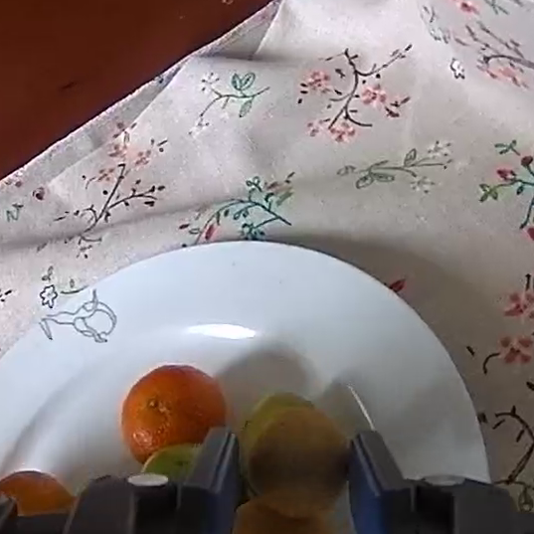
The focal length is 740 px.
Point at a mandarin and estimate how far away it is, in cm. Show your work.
Location: (174, 412)
Opposite edges: (118, 425), (220, 391)
Span in pixels = √((220 - 118)² + (425 - 391)²) = 108 px
Actual span ≈ 3.3 cm
Distance = focal length · actual span / span in pixels = 740 · 3.3 / 108 = 22.6 cm
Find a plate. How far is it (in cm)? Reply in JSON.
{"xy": [195, 290], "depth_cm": 25.7}
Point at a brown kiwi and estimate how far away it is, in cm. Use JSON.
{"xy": [295, 462], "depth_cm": 18.3}
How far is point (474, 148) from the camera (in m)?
0.25
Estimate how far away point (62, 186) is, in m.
0.35
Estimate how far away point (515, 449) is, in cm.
18.9
